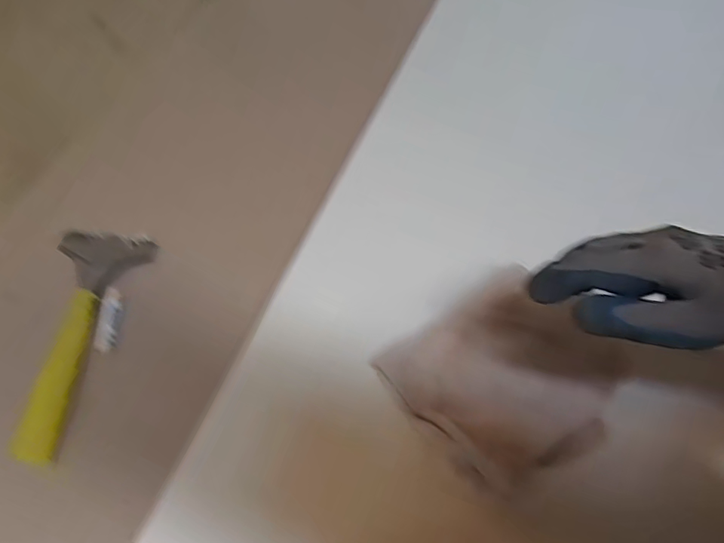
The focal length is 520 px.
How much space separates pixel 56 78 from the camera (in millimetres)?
1916

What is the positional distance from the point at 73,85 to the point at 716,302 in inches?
86.53

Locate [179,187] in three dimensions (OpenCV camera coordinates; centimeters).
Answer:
(-79.0, -36.5, 224.0)

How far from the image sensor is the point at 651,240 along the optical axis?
12.58 inches

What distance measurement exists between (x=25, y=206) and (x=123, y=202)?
380mm

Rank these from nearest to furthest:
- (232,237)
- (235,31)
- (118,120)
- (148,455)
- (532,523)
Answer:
1. (532,523)
2. (148,455)
3. (235,31)
4. (118,120)
5. (232,237)

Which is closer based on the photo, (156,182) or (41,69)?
(41,69)

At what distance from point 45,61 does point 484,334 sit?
6.805ft

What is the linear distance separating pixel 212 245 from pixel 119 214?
418 mm

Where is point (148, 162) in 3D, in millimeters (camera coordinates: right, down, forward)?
(-890, -455, 2158)

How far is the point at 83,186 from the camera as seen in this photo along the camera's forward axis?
86.02 inches

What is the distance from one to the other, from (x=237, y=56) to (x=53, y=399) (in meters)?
1.644

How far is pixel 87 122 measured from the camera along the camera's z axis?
2.026 metres

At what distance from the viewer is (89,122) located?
2025 mm

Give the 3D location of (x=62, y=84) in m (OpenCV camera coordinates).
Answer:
(-1.117, -0.697, 1.930)

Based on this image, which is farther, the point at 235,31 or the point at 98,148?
the point at 98,148

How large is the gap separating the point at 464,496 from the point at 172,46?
187.3 centimetres

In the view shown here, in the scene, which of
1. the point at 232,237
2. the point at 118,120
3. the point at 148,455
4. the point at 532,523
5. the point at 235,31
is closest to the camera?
the point at 532,523

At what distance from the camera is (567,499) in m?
0.392

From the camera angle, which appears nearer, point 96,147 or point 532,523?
point 532,523

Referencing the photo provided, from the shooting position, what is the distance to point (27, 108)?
196.8cm

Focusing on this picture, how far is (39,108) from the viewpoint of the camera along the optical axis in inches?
77.61

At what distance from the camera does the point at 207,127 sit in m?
2.044
